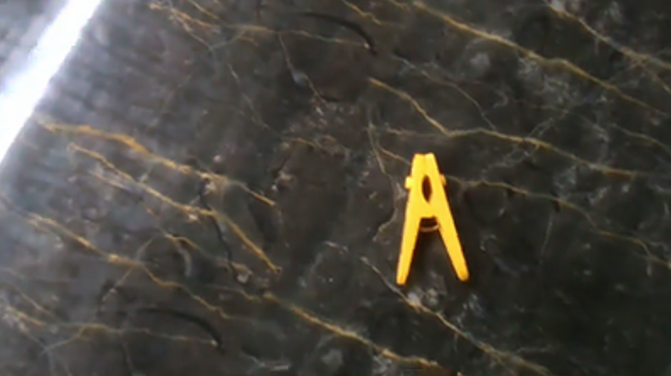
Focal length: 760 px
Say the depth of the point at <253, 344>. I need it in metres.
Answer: 0.331m
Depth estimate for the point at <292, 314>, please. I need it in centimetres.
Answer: 33.3cm
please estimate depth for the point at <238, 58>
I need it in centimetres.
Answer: 34.8cm
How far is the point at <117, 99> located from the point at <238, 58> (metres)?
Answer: 0.056m
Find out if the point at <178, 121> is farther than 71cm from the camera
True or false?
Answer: False
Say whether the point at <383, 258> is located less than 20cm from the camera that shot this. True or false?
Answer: False
